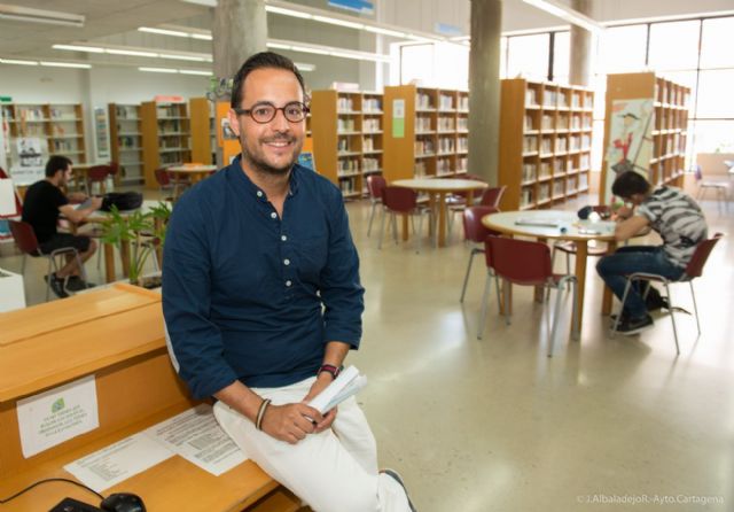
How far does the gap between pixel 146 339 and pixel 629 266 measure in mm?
3549

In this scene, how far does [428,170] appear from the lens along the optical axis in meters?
11.2

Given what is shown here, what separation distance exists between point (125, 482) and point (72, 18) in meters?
7.00

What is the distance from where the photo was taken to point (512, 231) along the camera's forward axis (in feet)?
14.2

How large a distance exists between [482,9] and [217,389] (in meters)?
8.56

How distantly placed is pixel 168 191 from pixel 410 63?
24.1ft

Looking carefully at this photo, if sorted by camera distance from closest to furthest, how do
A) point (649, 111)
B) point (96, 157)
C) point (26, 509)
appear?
point (26, 509)
point (649, 111)
point (96, 157)

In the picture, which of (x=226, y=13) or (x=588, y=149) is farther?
(x=588, y=149)

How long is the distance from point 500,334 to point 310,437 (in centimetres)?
300

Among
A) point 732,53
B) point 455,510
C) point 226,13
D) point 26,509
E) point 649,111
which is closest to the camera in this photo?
point 26,509

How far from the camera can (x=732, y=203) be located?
1143 centimetres

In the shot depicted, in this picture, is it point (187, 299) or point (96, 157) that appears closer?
point (187, 299)

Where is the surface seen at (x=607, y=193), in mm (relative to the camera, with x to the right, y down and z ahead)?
(3003, -781, 7535)

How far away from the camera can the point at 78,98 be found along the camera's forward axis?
15188 millimetres

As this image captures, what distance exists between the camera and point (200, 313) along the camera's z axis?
5.36ft

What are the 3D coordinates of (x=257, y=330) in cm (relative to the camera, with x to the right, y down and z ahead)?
(-32, 21, 175)

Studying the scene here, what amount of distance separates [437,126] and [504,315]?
6.83 meters

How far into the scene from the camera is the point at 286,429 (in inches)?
61.3

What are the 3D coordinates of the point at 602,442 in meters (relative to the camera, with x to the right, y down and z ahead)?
(1.13, 0.89, 2.89)

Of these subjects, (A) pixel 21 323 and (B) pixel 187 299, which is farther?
(A) pixel 21 323

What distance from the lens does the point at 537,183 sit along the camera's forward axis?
33.2 feet

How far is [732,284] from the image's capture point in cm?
584

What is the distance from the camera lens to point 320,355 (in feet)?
6.16
